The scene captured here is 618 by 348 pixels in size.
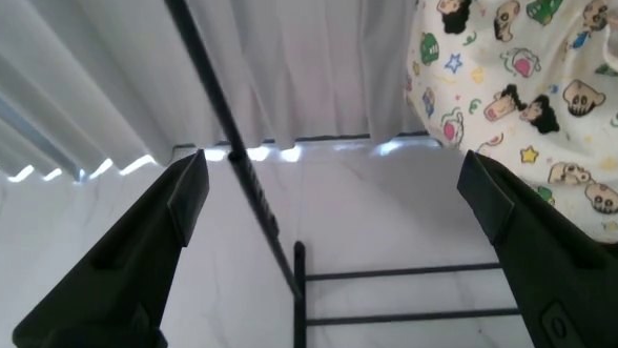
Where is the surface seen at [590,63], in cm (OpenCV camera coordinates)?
(31.4, -12.3, 38.0)

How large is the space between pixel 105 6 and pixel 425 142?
122.8 centimetres

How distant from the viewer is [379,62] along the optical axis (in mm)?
1162

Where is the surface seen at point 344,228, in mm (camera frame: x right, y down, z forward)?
(128, 198, 1233)

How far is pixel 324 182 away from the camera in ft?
4.45

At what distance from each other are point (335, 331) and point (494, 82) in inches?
33.08

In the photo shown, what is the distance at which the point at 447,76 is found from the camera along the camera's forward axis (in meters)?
0.51

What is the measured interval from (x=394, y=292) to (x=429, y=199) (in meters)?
0.38

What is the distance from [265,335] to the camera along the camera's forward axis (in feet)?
3.44

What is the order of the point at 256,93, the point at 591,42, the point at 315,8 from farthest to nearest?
1. the point at 256,93
2. the point at 315,8
3. the point at 591,42

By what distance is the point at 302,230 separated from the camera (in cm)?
124.9

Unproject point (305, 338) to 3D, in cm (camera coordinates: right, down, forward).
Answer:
(-1.1, 50.0, 103.5)

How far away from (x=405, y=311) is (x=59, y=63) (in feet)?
4.54

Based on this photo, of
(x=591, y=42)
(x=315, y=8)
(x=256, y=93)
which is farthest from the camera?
(x=256, y=93)

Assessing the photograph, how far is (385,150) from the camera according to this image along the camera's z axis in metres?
1.42

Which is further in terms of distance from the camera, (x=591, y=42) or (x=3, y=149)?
(x=3, y=149)

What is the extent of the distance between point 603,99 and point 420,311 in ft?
2.67

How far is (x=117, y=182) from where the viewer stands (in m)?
1.47

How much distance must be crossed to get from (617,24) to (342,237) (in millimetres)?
963

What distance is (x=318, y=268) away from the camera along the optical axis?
1158 millimetres

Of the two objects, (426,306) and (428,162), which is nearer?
(426,306)

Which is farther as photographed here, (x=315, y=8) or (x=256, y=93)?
(x=256, y=93)

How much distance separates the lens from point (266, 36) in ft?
3.60
